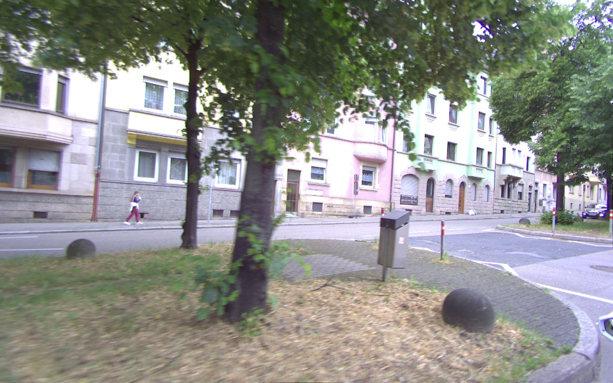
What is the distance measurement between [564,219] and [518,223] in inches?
113

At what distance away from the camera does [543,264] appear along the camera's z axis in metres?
6.92

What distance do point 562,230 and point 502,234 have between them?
2.89 metres

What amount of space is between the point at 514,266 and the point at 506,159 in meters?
29.9

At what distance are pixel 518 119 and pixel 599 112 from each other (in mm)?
4185

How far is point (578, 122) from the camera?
12.7 meters

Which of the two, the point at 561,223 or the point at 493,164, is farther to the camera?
the point at 493,164

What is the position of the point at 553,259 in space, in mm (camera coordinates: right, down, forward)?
(5730, 1483, 7374)

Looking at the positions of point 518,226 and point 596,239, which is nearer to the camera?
point 596,239

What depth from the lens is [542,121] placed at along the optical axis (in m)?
16.4

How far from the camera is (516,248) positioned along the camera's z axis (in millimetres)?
8657

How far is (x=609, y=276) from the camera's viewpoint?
595cm

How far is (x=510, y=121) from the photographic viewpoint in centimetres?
1905

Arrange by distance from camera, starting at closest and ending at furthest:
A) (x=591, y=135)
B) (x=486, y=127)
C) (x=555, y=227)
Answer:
(x=591, y=135) < (x=555, y=227) < (x=486, y=127)

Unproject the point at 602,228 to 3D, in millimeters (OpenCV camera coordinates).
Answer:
(12527, 1397, 13398)

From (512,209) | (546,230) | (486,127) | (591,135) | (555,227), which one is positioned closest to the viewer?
(546,230)

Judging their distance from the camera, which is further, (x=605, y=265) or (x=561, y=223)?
(x=561, y=223)

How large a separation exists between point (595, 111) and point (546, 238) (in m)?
7.37

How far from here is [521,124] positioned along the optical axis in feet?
59.0

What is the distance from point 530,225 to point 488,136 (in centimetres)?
1900

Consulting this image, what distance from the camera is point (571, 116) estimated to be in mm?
13238

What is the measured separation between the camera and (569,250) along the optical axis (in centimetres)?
873

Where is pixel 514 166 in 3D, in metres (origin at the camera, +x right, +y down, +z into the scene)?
(21.30, -2.70, 32.58)
